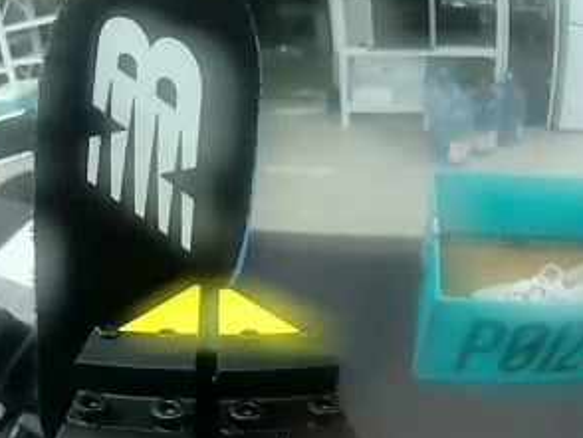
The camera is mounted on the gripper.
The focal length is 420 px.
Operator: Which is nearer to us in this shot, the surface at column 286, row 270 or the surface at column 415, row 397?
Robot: The surface at column 415, row 397.
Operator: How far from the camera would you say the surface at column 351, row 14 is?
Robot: 2.63 metres.
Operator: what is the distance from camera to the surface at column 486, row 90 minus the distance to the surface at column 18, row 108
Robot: -0.70 metres.
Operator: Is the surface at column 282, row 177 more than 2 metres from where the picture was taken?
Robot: Yes.
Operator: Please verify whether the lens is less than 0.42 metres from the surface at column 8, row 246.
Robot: No.
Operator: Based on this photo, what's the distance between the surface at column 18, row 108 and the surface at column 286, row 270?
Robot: 3.40 metres.
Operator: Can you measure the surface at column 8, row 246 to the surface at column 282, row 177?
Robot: 1.95 metres.
